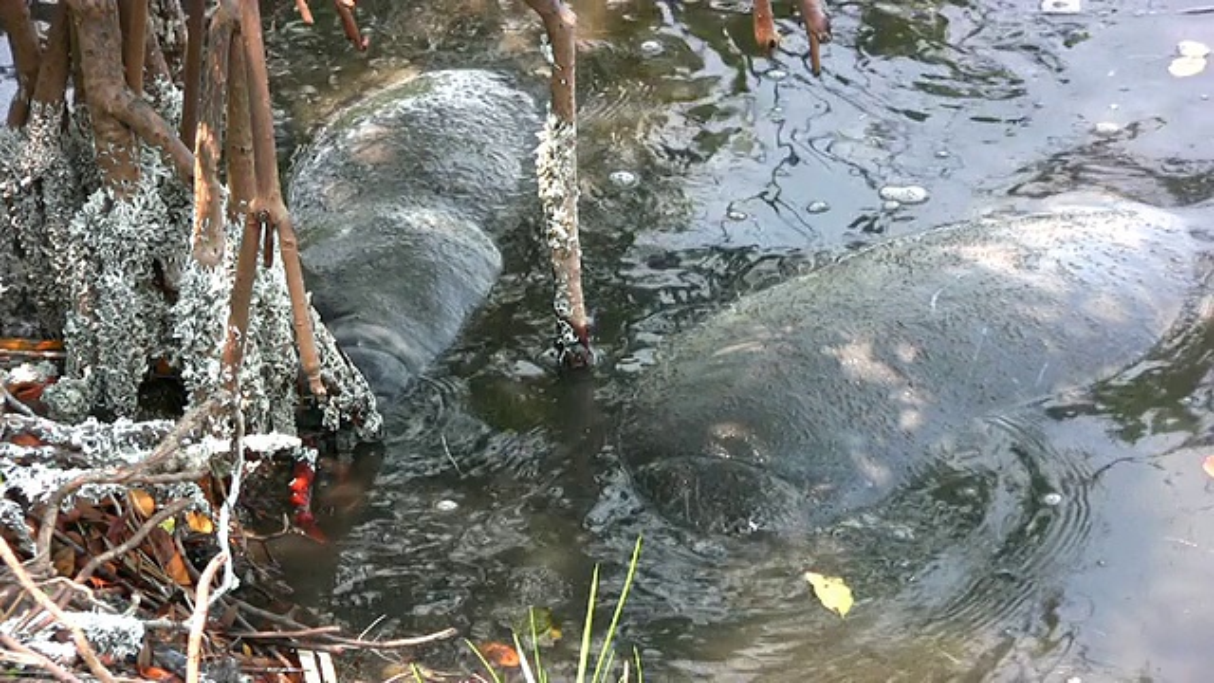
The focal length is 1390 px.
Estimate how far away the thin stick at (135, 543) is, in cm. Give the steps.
Endpoints: (74, 580), (187, 501)
Physical span ≈ 28.3 cm
Apparent span = √((187 - 74)² + (580 - 501)²) = 138 px
Depth = focal length · physical span / apparent span = 1390 · 28.3 / 138 = 285.1 cm
